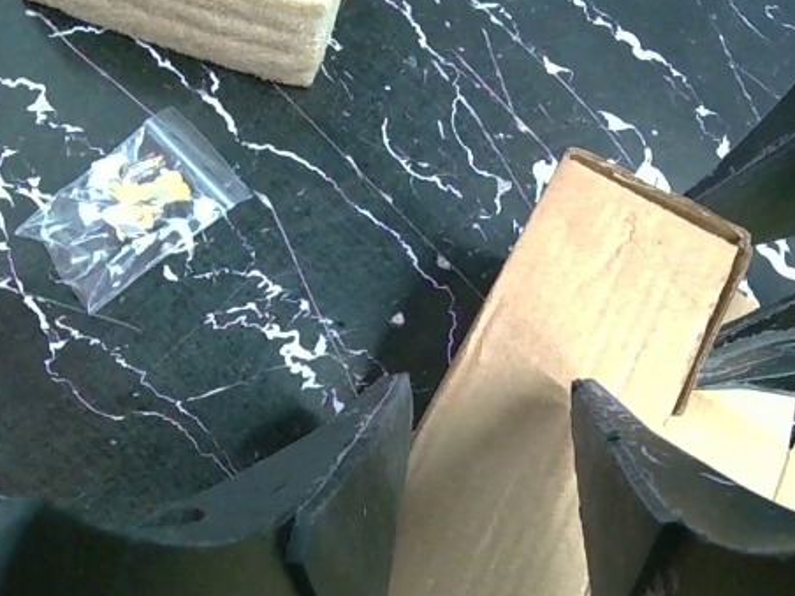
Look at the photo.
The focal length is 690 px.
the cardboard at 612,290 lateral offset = Right 3 cm.
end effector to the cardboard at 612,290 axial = 3 cm.
